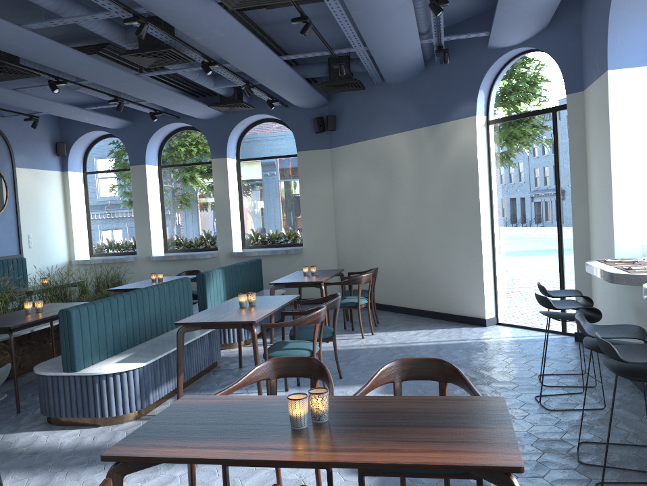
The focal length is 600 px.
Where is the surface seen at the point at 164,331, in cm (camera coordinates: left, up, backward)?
(162, -90, -611)

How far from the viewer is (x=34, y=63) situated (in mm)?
7515

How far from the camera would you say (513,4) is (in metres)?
5.59

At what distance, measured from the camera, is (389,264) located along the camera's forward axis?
363 inches

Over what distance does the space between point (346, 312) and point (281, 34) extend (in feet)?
12.8

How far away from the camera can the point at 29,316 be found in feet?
19.0

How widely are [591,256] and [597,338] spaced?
359 centimetres

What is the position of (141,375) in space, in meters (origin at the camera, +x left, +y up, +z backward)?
(1.47, -1.07, -4.86)

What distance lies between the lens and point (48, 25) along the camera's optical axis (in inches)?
221

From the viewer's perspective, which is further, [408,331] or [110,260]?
[110,260]

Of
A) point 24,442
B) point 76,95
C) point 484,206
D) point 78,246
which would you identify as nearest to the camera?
point 24,442

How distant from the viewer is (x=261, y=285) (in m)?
9.26

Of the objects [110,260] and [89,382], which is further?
[110,260]

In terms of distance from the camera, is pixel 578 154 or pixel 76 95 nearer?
pixel 578 154

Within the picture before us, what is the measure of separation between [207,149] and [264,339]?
718cm

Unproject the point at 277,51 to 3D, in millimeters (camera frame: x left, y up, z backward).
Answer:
(633, 2628, -8248)

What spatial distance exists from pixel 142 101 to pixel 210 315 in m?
5.36

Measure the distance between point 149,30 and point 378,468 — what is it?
5268mm

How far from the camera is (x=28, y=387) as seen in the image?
6.07m

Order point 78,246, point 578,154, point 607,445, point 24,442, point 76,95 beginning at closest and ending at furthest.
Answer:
point 607,445 → point 24,442 → point 578,154 → point 76,95 → point 78,246

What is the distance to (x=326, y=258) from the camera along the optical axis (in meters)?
10.5

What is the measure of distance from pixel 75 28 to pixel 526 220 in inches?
229

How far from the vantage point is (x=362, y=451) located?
2.02 m
